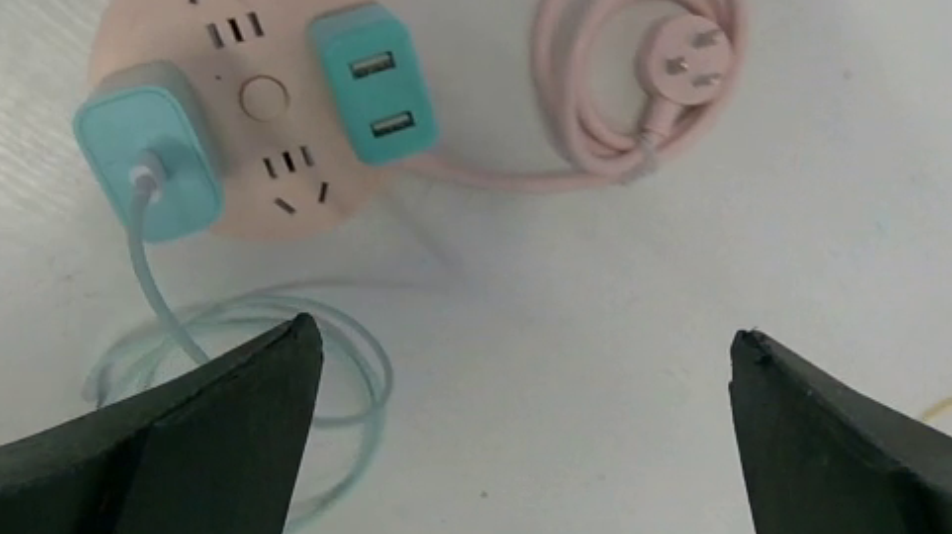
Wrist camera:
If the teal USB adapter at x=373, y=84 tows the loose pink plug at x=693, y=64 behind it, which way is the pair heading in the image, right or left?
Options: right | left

left

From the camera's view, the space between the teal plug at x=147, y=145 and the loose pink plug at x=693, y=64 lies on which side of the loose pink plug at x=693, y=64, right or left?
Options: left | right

left

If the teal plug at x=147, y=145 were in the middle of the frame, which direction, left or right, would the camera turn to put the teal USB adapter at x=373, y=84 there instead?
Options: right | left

right

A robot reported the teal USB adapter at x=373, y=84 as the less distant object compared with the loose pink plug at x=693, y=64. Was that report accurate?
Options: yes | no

yes

